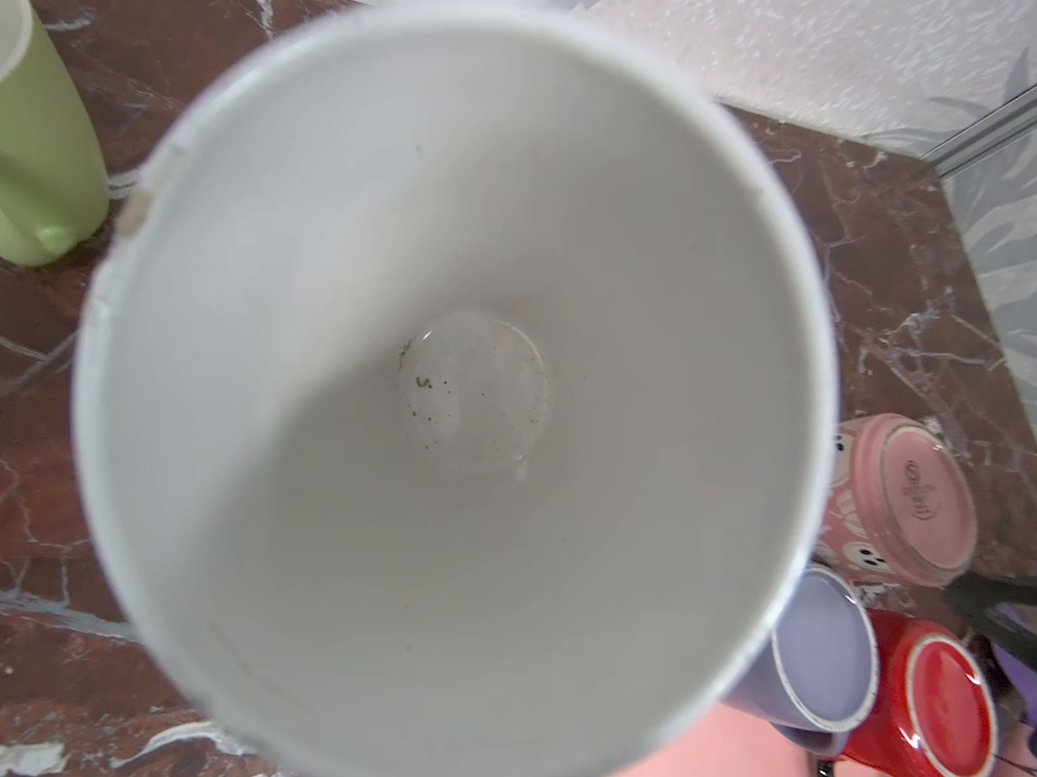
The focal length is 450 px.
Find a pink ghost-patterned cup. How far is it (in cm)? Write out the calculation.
Position in the image: (898, 532)
Edge pixels: (889, 581), (918, 423)
Span in the image = √((918 - 889)² + (581 - 423)²) = 161 px
True span ≈ 8.3 cm
Depth = focal length × true span / span in the image = 450 × 8.3 / 161 = 23.2 cm
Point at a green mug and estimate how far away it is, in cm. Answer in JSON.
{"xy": [17, 163], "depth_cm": 18.6}
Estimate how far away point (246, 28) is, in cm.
32.2
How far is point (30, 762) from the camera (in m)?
0.20
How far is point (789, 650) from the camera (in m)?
0.22
